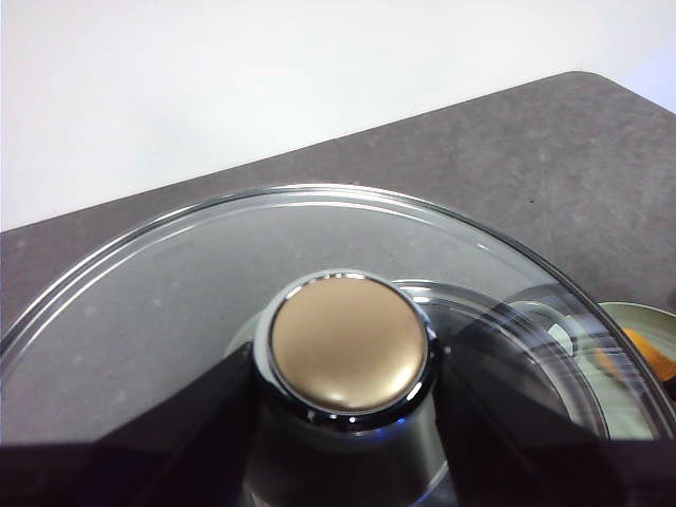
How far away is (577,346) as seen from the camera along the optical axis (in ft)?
0.537

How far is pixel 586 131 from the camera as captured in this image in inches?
30.90

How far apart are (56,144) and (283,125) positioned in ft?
1.039

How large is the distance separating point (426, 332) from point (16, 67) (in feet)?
2.086

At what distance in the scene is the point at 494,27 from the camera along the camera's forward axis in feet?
2.632

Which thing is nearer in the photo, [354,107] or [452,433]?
[452,433]

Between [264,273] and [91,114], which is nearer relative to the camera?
[264,273]

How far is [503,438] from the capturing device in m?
0.081

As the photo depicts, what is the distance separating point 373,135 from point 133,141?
1.226ft

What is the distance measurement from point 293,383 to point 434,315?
0.085 m

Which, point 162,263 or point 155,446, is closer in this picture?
point 155,446

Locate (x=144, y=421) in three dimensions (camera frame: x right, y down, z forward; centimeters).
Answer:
(-3.6, 3.0, 8.6)

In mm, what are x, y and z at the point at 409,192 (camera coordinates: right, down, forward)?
(93, -91, 704)

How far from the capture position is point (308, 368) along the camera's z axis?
0.340 feet

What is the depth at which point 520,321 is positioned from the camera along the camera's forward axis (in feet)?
0.558

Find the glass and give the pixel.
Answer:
[138,318]

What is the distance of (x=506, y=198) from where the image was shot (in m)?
0.682

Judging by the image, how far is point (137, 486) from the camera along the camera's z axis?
0.065m
